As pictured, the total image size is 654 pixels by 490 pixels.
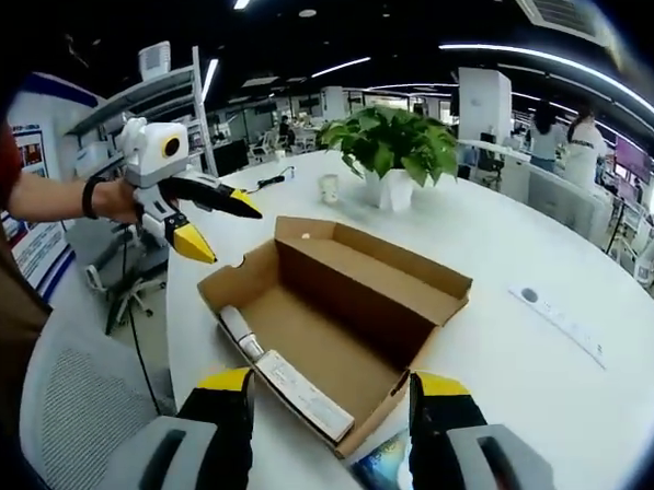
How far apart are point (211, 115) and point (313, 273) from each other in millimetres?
6643

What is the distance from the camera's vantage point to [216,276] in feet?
1.046

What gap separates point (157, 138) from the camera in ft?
0.596

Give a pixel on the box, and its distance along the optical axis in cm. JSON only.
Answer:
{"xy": [353, 296], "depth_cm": 29.3}

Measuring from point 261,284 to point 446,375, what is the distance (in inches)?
12.67

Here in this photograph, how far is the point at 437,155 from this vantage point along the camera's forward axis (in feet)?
1.698

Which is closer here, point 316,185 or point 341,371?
point 341,371

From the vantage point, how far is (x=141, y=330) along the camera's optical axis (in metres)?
1.281

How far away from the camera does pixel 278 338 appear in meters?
0.309

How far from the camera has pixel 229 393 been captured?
7.1cm

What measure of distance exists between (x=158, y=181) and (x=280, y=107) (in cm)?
671.4

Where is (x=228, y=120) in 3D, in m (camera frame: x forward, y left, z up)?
(5.236, 2.661, 3.446)

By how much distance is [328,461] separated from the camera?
0.527 feet

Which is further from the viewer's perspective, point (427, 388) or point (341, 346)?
point (341, 346)

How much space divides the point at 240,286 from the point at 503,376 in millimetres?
421

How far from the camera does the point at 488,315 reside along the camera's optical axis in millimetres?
298

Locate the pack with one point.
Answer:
(380,466)

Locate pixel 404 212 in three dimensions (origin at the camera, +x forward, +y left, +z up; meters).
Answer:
(0.632, -0.221, 0.095)

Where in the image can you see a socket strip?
(561, 318)

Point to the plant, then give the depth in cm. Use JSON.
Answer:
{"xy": [397, 149], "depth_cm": 52.9}

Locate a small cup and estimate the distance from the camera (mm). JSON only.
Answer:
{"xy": [330, 187], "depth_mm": 711}

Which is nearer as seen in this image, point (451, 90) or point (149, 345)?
point (149, 345)
